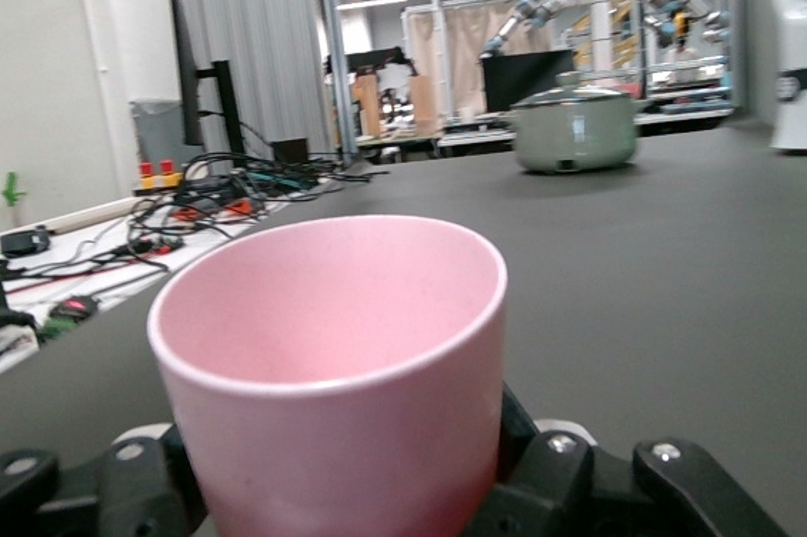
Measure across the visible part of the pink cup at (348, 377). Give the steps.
Actual span ≈ 5.6 cm
Edge pixels: (162, 377), (502, 377)
Span in pixels = 502 − 162 = 340 px
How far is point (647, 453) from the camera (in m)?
0.110
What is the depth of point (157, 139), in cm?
256.6
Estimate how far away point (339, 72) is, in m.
1.713
